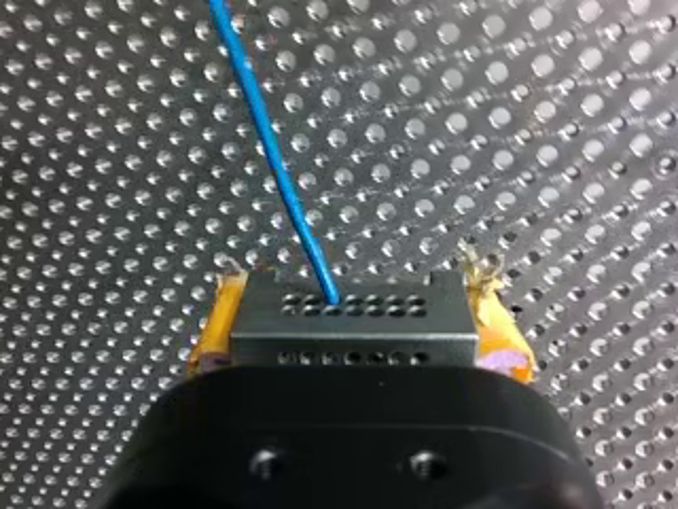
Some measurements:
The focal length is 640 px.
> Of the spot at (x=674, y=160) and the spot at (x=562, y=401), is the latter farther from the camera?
Yep
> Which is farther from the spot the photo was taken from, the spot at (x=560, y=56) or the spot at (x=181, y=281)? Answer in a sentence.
Between the spot at (x=560, y=56) and the spot at (x=181, y=281), the more distant from the lens is the spot at (x=181, y=281).
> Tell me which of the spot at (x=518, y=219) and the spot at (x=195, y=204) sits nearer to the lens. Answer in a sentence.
For the spot at (x=518, y=219) versus the spot at (x=195, y=204), closer to the camera is the spot at (x=518, y=219).
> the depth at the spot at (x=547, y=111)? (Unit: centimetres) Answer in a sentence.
The camera is separated from the spot at (x=547, y=111) by 31.5 centimeters.
